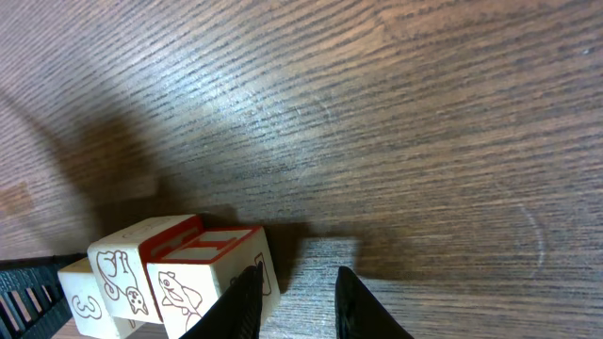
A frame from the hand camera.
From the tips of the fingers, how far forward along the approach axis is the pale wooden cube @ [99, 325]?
1.4 cm
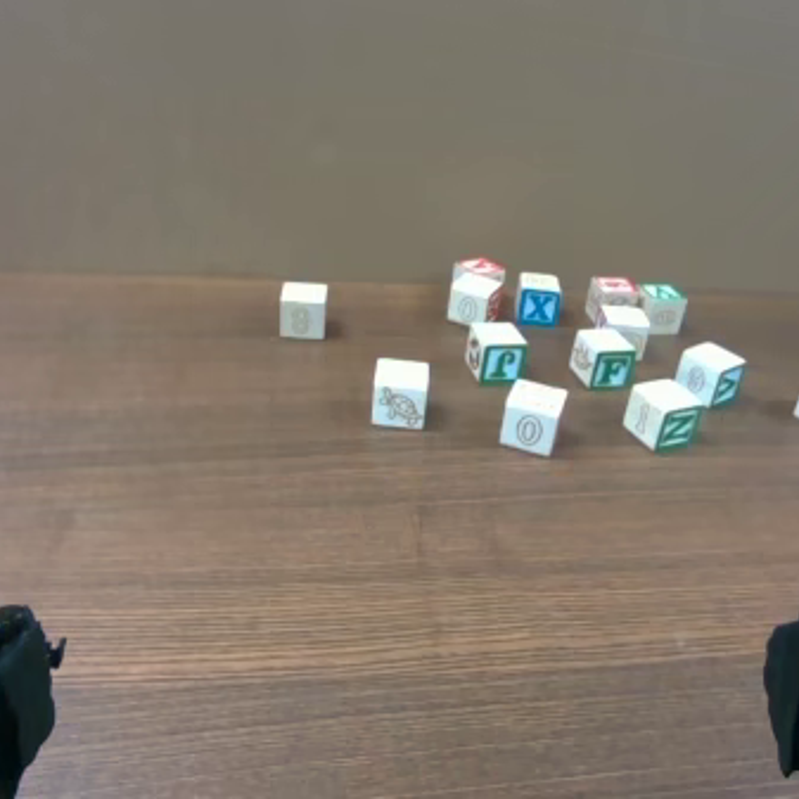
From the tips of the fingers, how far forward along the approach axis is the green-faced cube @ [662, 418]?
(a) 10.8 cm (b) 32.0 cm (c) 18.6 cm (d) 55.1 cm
b
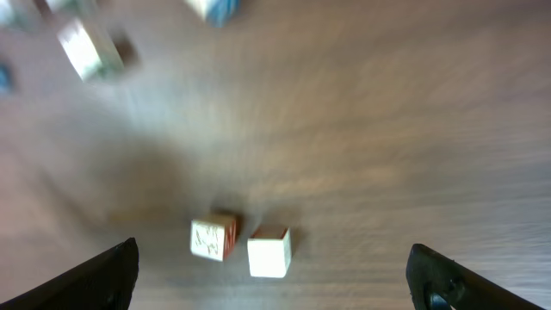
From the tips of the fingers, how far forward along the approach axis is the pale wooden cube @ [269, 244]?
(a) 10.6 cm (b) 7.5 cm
a
